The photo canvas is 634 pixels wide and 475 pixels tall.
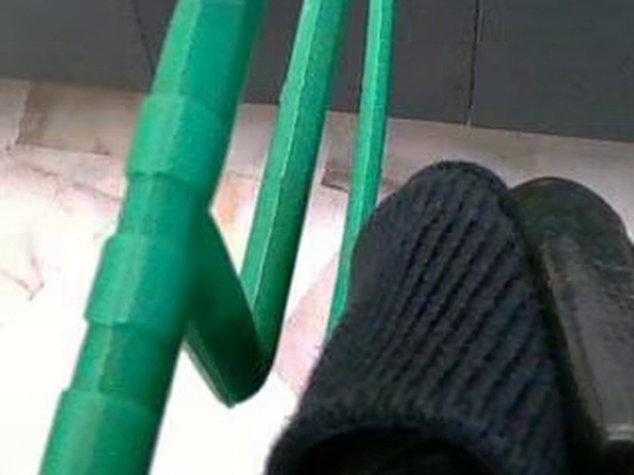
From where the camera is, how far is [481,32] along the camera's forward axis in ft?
2.561

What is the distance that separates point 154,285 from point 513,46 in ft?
2.520

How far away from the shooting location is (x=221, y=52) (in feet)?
0.232

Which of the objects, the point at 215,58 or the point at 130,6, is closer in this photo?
the point at 215,58

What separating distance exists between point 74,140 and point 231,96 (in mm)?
1233

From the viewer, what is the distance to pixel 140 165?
67mm

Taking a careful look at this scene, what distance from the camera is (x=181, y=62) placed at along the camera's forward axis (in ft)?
0.228

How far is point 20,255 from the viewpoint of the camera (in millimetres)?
1092

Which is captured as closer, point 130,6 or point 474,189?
point 474,189

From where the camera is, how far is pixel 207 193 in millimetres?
70

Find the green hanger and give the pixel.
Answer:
(171, 185)

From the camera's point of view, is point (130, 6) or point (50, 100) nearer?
point (130, 6)

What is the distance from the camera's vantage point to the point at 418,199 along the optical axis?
0.259ft

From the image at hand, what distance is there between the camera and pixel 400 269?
69 millimetres

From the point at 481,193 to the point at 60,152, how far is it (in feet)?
4.018

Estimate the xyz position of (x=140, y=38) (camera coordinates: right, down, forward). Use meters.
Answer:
(-0.191, -0.219, 0.911)

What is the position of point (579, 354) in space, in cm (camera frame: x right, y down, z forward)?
(2.1, 0.9, 6.2)

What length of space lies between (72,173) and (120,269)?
3.868 ft
